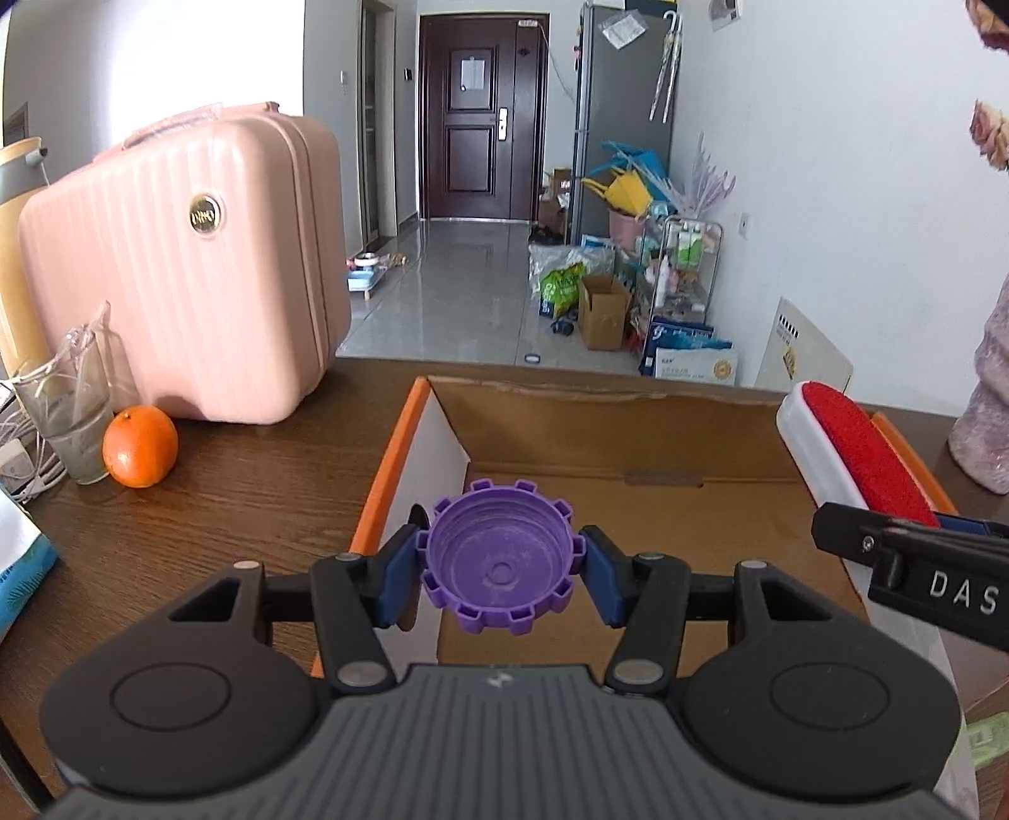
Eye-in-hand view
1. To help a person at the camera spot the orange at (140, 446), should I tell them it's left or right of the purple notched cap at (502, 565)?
left
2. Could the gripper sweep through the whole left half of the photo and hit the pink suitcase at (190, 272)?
yes
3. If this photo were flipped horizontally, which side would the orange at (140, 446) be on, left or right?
right
